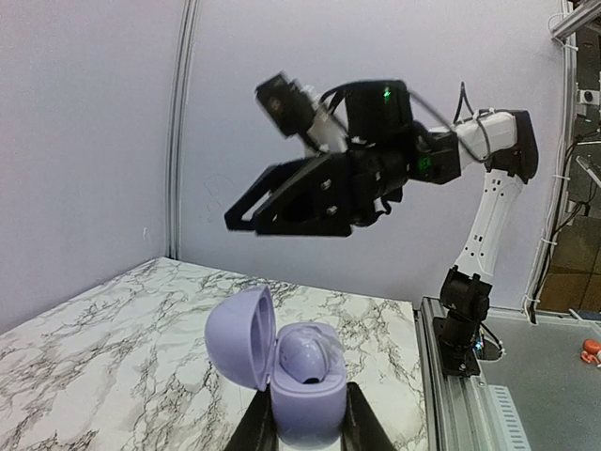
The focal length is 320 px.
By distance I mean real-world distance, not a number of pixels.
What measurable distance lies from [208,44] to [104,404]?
2.859 ft

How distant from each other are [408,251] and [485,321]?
0.254 m

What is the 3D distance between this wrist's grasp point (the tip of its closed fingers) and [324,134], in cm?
22.2

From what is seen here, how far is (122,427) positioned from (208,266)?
0.637 meters

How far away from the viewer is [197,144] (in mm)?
830

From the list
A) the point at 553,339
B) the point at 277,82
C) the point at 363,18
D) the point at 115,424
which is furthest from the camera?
the point at 363,18

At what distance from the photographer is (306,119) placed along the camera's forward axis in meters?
0.254

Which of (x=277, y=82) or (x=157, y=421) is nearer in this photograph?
(x=277, y=82)

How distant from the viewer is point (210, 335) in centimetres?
8.0

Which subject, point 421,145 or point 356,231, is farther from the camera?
point 356,231

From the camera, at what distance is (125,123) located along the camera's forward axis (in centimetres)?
65.4

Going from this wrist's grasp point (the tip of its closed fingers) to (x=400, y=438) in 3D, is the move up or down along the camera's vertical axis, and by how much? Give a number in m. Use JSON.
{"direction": "down", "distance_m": 0.202}

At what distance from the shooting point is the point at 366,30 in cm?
64.7

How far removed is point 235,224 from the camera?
25.9 cm

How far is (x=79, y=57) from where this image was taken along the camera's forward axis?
18.59 inches

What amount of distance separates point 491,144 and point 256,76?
0.598m

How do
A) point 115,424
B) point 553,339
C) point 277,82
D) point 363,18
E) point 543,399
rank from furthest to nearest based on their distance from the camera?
point 363,18 > point 553,339 > point 543,399 > point 115,424 > point 277,82

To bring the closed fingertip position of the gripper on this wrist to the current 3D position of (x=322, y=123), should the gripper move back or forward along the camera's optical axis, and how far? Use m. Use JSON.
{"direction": "forward", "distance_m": 0.169}

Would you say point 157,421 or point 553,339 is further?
point 553,339

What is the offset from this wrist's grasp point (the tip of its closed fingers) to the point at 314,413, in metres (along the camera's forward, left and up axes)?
(-0.025, -0.001, 0.009)

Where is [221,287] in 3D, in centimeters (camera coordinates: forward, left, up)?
(71.8, 19.9, -12.8)

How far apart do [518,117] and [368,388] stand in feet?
1.543

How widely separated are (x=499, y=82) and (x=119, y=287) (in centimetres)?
99.9

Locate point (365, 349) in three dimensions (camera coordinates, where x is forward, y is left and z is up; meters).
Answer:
(0.518, -0.103, -0.204)

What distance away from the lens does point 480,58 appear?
590mm

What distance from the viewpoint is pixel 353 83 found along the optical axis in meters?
0.296

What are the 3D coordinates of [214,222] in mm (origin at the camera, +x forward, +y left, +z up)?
(867, 257, 28)
